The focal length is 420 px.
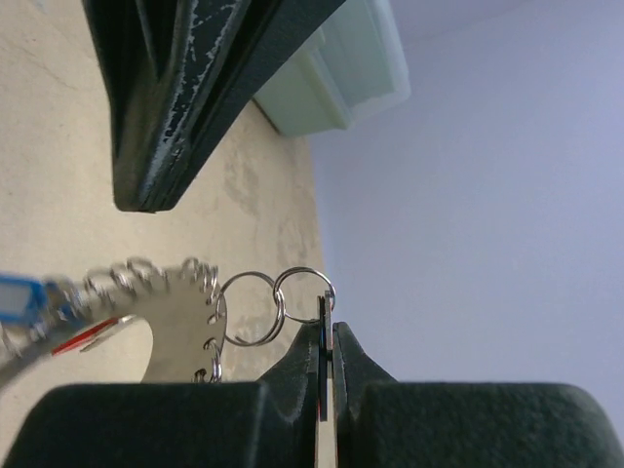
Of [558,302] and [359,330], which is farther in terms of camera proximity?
[359,330]

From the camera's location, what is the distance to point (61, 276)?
0.264m

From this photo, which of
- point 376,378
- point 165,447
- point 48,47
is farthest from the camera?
point 48,47

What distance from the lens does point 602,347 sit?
0.565m

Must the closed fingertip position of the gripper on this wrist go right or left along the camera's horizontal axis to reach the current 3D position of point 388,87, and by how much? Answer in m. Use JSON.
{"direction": "right", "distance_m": 0.104}

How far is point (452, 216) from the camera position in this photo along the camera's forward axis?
2.319ft

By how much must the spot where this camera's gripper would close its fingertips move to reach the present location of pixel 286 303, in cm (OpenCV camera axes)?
(-3.8, 6.3, 40.9)

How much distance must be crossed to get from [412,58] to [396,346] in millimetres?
558

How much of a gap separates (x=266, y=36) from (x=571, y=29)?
2.775 ft

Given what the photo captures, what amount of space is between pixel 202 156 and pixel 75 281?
8.12 inches

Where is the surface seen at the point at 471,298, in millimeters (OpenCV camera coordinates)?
(252, 103, 655)

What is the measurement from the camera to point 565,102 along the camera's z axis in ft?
2.263

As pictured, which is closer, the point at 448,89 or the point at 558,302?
the point at 558,302

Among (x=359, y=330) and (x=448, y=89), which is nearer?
(x=359, y=330)

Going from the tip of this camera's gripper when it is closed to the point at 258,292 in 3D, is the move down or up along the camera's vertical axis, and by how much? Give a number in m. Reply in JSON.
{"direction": "down", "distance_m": 0.040}

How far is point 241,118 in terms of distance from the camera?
56.5 centimetres

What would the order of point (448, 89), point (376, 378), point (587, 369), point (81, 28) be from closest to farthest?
point (376, 378)
point (81, 28)
point (587, 369)
point (448, 89)

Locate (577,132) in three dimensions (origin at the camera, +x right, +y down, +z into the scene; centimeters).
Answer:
(43.2, -16.6, 66.7)

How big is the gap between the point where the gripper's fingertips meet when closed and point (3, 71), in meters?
0.257

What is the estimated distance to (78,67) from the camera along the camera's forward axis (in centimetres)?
32.0

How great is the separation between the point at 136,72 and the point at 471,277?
640mm

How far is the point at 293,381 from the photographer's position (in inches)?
3.32

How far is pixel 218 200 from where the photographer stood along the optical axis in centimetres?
46.0

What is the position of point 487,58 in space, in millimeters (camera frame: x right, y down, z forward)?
(326, -327, 774)

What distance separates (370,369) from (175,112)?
0.240ft

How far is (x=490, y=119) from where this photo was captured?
2.404ft

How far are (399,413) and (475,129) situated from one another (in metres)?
0.788
